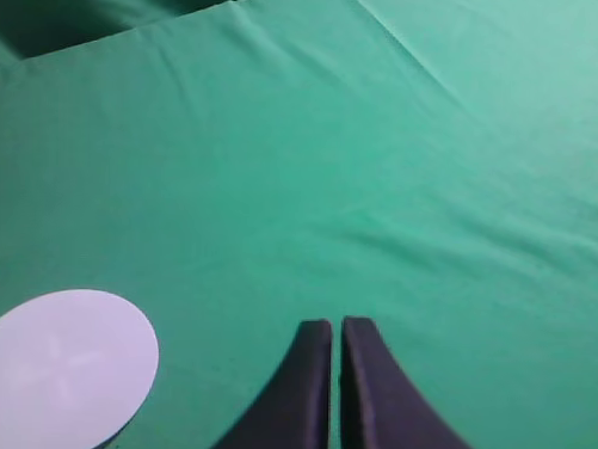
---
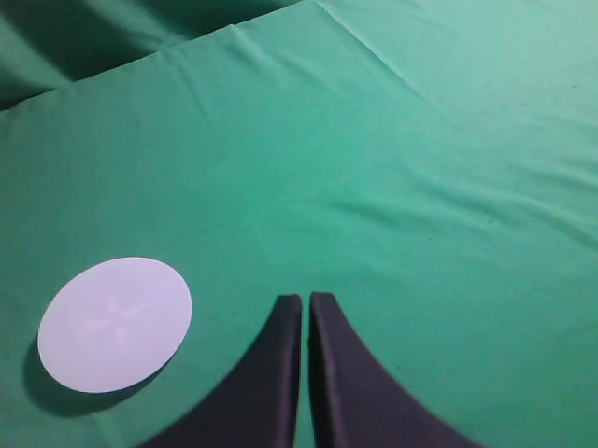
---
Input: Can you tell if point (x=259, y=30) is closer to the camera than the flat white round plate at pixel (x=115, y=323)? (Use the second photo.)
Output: no
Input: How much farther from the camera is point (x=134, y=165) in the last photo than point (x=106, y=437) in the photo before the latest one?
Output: 15.6 centimetres
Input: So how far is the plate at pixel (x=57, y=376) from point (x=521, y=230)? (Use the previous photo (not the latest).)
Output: 32.4 centimetres
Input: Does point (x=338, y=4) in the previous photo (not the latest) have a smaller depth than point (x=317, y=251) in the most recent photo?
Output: no
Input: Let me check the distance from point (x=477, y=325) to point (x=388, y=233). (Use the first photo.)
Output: 9.5 centimetres
